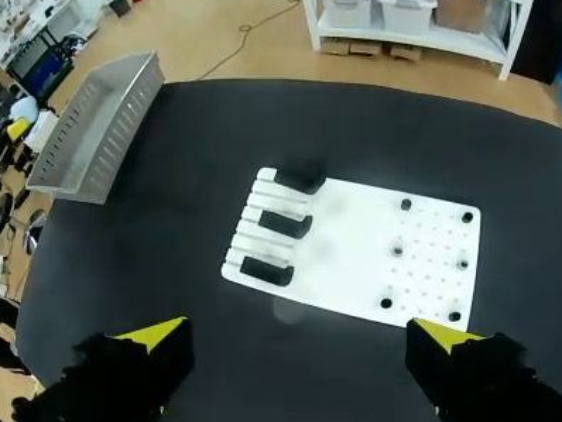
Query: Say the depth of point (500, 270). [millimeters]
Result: 281 millimeters
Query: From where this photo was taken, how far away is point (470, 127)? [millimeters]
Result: 366 millimeters
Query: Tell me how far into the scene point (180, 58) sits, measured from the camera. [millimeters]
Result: 1981 millimeters
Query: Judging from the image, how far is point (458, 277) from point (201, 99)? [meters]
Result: 0.506 meters
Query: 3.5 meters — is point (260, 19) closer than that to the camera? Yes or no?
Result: Yes
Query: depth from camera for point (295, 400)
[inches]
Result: 11.2 inches
